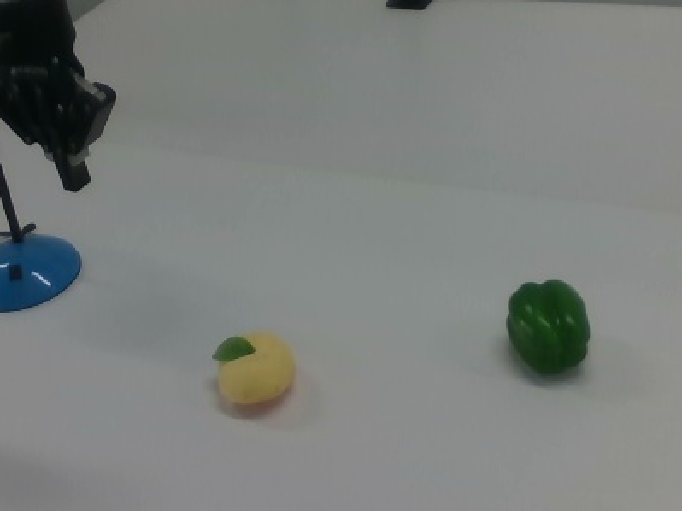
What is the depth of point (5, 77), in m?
0.839
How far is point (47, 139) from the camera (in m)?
0.854
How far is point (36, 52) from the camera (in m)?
0.786
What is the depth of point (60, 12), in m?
0.794
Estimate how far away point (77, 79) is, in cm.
81.1
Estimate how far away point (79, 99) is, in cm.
81.8
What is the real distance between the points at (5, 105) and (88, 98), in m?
0.092
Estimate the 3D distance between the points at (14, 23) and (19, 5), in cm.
1.4
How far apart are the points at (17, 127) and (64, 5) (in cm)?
12.1
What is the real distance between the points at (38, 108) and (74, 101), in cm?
3.3
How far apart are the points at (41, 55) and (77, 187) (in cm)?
13.0
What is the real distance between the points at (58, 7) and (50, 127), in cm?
9.9
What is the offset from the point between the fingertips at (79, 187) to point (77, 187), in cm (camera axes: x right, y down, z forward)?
0.1, 0.0, -1.1
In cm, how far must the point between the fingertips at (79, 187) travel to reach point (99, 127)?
7.0
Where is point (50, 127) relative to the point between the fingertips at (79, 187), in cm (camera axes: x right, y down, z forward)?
-1.3, -4.7, -5.1
